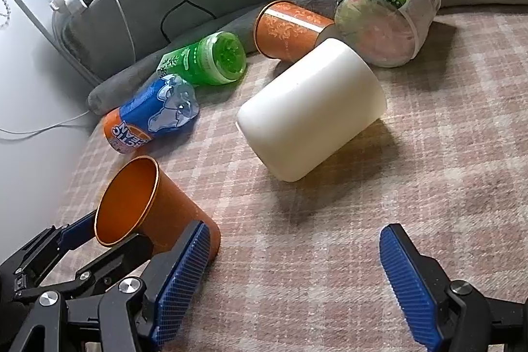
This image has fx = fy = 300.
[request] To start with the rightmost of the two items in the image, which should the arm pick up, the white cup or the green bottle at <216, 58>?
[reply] The white cup.
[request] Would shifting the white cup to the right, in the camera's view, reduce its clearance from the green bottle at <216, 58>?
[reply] No.
